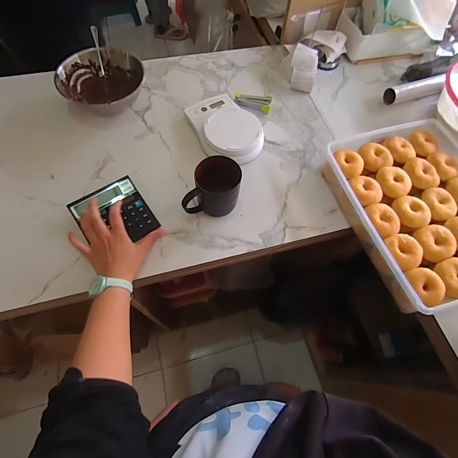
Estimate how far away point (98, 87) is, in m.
0.616
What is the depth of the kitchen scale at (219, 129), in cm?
64.0
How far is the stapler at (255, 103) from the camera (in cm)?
70.1
